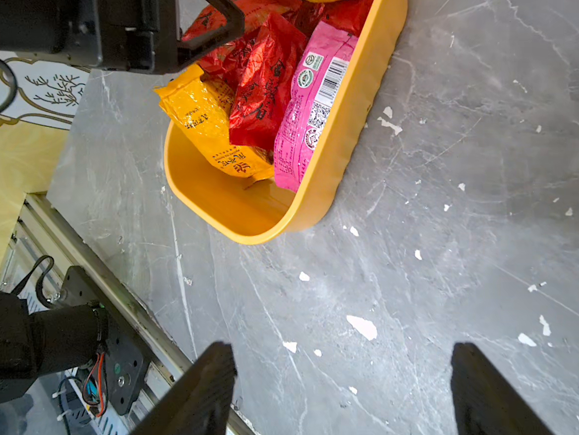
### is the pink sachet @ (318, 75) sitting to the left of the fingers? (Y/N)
Y

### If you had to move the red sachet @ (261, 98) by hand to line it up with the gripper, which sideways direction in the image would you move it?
Right

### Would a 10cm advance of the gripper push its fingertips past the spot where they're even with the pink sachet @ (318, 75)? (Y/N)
N

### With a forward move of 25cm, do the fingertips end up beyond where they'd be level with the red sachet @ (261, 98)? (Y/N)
Y

